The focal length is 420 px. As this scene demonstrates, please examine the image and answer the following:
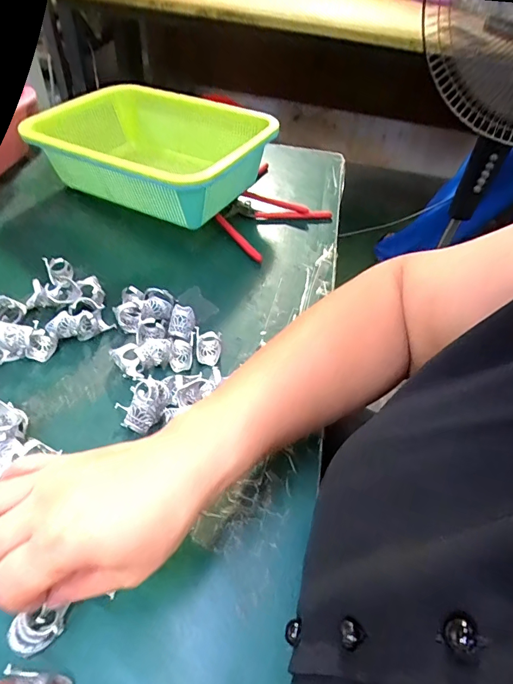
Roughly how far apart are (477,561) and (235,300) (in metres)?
0.334

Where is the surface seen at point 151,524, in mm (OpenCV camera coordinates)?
(-51, 89, 207)

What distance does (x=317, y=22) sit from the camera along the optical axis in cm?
103.6

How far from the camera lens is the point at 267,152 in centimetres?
63.6

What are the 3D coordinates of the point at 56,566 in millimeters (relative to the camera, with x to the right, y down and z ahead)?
(-91, 102, 193)

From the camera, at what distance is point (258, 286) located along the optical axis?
45.1 cm

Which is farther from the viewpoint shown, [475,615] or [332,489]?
[332,489]

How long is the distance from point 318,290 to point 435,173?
7.176 feet

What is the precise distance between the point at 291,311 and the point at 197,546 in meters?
0.236

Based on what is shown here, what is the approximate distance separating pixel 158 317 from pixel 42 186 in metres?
0.283

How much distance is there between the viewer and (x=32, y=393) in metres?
0.350

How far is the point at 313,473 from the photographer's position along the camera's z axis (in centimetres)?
32.5

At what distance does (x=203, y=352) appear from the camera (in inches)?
15.24

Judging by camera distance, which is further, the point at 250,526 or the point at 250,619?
the point at 250,526

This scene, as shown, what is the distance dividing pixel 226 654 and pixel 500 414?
0.206 meters

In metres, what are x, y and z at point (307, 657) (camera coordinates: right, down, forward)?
(0.021, 0.133, 0.179)

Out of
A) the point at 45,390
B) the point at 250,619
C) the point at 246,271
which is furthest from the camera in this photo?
the point at 246,271

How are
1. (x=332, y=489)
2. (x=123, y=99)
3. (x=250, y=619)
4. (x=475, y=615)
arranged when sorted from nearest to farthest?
(x=475, y=615) < (x=332, y=489) < (x=250, y=619) < (x=123, y=99)

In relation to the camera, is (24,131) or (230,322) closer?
(230,322)

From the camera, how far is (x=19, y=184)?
536mm

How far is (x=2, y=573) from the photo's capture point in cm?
19.7

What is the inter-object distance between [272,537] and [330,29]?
1.199 m

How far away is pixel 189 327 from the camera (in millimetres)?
389
